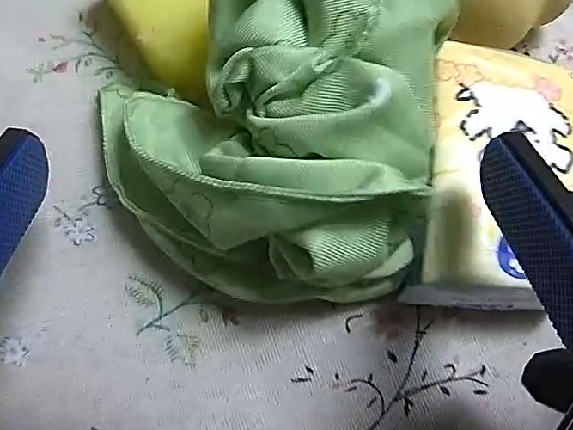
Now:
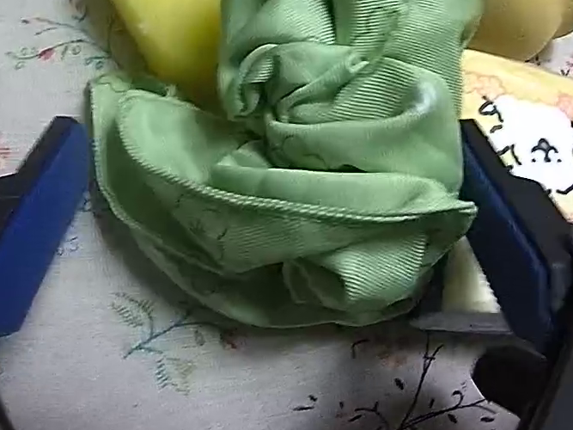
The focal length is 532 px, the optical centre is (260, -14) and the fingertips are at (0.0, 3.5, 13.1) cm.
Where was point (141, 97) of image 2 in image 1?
[145, 99]
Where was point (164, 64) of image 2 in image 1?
[164, 69]
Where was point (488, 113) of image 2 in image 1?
[464, 98]
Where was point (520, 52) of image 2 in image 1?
[500, 40]
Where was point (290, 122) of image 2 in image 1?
[266, 116]
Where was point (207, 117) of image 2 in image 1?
[202, 114]
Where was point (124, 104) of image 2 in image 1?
[130, 106]
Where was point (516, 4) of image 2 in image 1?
out of view
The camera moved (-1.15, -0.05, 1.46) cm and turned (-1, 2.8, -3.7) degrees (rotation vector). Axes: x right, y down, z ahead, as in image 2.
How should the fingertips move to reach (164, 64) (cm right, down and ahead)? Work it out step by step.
In image 1: (164, 69)
Lens distortion: small
Without the rotation = (164, 69) rotated by (1, -2.8, 3.7) degrees = (132, 53)
Parallax in x = 132 - 164 = -32 px
Pixels from centre = 132 - 260 = -128 px
Depth = (focal length * move right - pixels from centre * move ahead) / parallax = (532 * (-1.15) - (-128) * 1.46) / (-32) = (-611.8 - (-186.88)) / (-32) = -424.92 / (-32) = 13.3 cm
Right of the camera = (x - centre x) * depth / focal length = (164 - 260) * 13.3 / 532 = -2.4 cm
Down from the camera = (y - centre y) * depth / focal length = (64 - (-14)) * 13.3 / 532 = 2.0 cm
From the fingertips = (right, down, depth) - fingertips = (-2.4, 2.0, 13.3) - (0.0, 3.5, 13.1) = (-2.4, -1.5, 0.2) cm
Is that point where the fingertips would close? maybe
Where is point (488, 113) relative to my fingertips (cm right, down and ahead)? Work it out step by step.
In image 1: (464, 98)
Lens distortion: too large to triangulate
Depth ~ 13.1 cm
Right of the camera ~ 6.1 cm
Down from the camera ~ 3.4 cm
From the fingertips = (right, down, depth) - fingertips = (6.1, 3.4, 13.1) - (0.0, 3.5, 13.1) = (6.1, -0.1, 0.0) cm
Is that point where the fingertips would close? no
